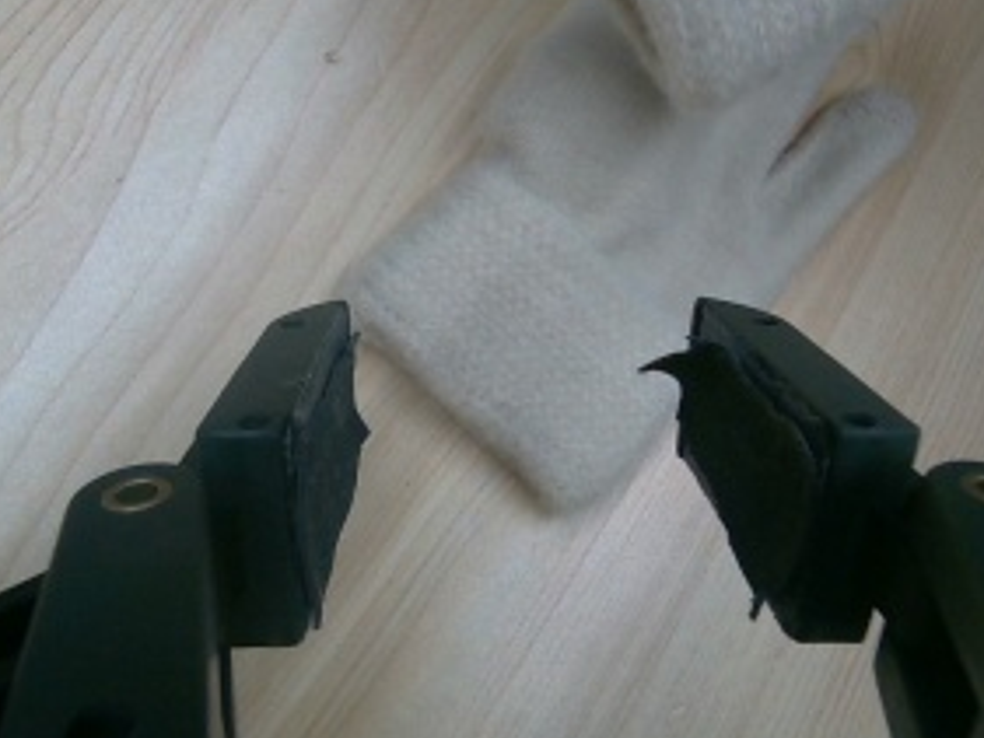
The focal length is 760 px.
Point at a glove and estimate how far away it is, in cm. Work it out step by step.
Pixel: (625, 208)
Opposite edges: (492, 105), (720, 297)
Size in the image = sqrt((720 - 492)**2 + (297 - 105)**2) = 298 px
Real size ~ 7.7 cm
Distance = focal length * real size / size in the image = 760 * 7.7 / 298 = 19.6 cm
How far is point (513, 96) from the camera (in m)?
0.195
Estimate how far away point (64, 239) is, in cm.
17.2
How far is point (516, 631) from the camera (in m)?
0.171
